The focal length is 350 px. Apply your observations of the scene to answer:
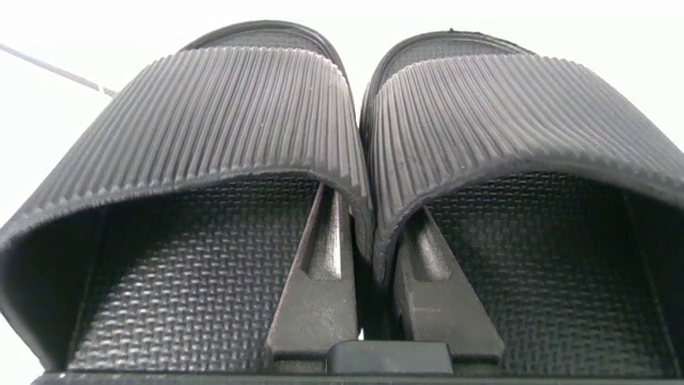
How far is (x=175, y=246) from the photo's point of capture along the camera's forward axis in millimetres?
130

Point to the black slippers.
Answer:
[246, 118]

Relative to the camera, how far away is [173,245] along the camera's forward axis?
0.428 feet
